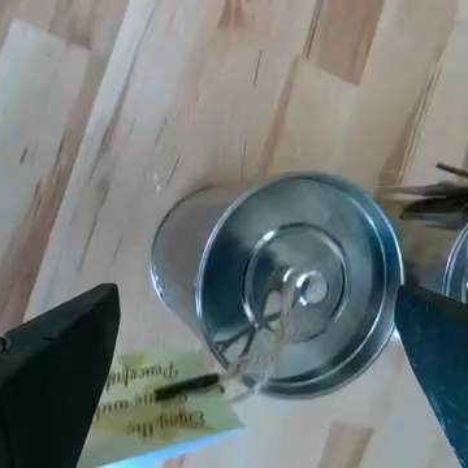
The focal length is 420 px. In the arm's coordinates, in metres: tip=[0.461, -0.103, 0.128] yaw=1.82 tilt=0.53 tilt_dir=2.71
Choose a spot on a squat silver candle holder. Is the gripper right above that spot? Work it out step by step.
Squat silver candle holder: pixel (280, 295)
Spot straight below the gripper: (223, 301)
Error right in the picture ≈ 0.020 m
Error up in the picture ≈ 0.001 m
Picture right, in the arm's axes = (cos(yaw), sin(yaw)) = (cos(1.82), sin(1.82)) = (-0.247, 0.969)
Picture up, in the arm's axes = (-sin(yaw), cos(yaw)) = (-0.969, -0.247)
Move = error right × picture right + error up × picture up = 0.020 × (-0.247, 0.969) + 0.001 × (-0.969, -0.247) = (-0.006, 0.019) m
Target = tip + move = (0.461, -0.103) + (-0.006, 0.019) = (0.455, -0.084) m
Length of the move = √((-0.006)² + 0.019²) = 0.01992 m
Lined up (within 0.02 m)? 0.01992 < 0.02, so yes
